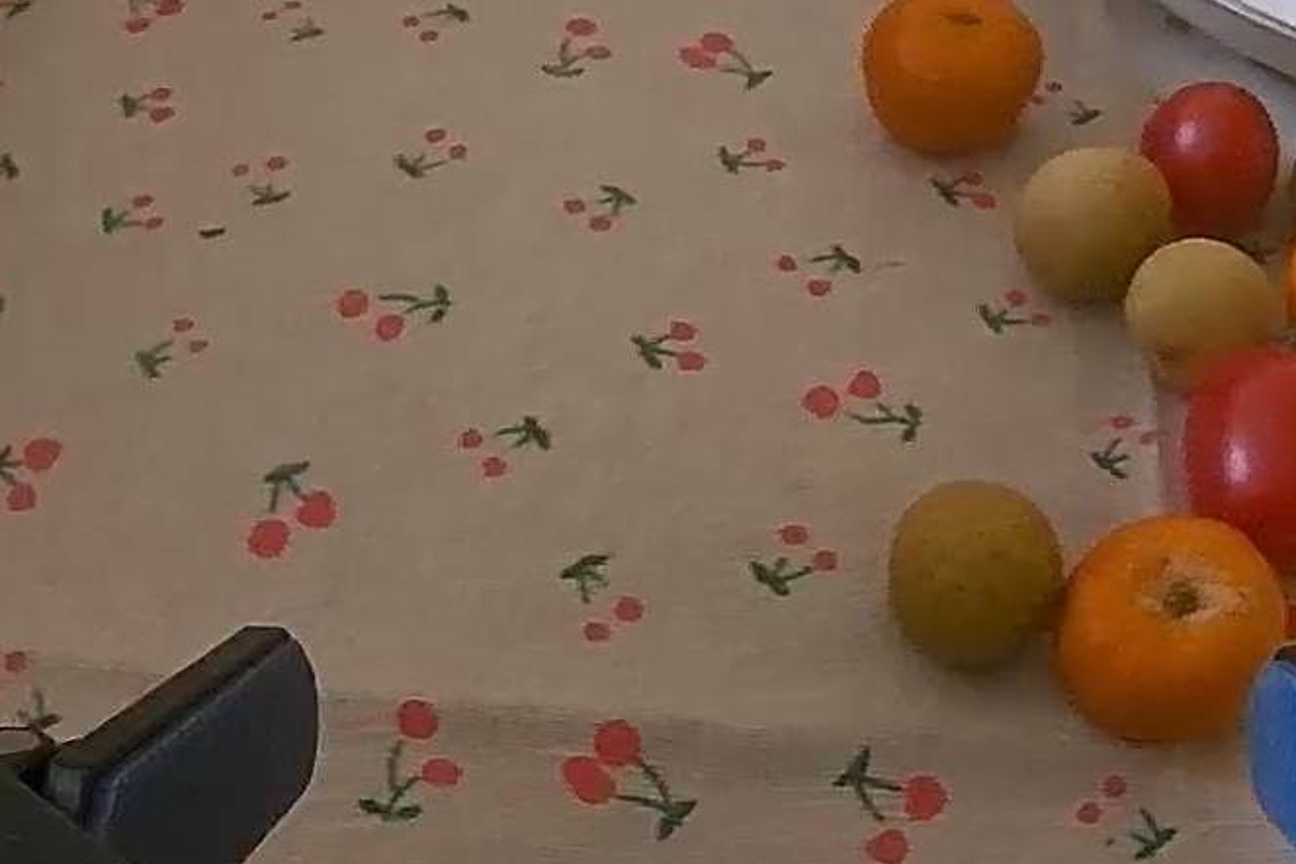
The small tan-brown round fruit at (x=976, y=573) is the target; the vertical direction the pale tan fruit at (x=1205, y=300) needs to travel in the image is down.
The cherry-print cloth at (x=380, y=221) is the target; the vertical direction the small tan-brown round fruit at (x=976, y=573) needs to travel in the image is up.
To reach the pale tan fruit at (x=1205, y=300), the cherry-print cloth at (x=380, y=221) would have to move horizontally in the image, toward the right.
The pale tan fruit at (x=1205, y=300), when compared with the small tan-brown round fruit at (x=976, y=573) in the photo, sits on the right.
